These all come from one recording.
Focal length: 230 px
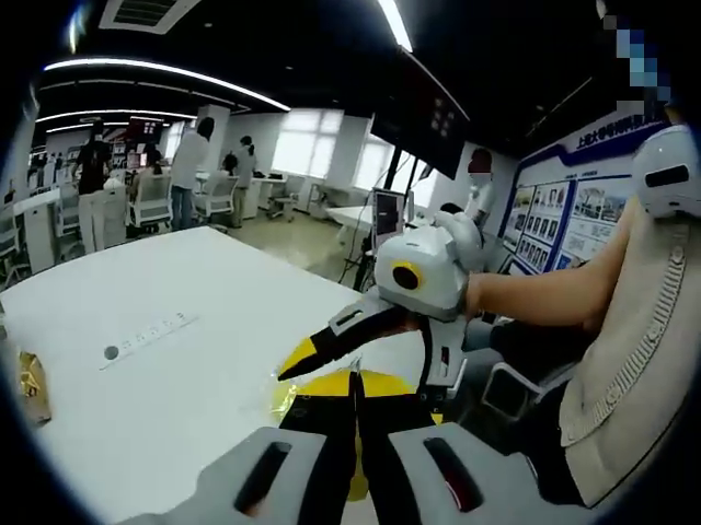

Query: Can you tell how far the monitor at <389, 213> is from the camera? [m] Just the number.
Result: 0.95
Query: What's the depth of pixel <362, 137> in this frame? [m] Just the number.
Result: 4.50
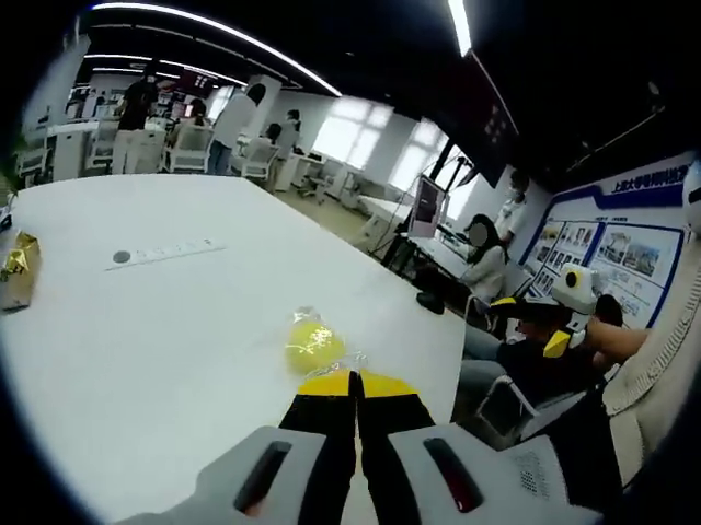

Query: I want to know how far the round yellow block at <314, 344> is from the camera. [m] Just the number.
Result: 0.31
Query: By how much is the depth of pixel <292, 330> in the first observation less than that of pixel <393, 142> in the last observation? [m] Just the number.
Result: 4.02
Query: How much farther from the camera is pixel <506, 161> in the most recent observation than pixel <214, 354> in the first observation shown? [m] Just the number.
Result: 0.53
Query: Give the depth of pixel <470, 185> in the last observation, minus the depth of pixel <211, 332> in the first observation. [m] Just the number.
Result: 3.64
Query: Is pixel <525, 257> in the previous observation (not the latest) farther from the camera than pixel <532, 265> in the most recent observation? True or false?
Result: false
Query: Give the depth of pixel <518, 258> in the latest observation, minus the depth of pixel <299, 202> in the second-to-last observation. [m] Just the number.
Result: -1.33
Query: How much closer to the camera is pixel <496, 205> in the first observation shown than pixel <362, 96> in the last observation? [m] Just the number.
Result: 0.77
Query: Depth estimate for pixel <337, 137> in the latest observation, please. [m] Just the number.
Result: 4.93
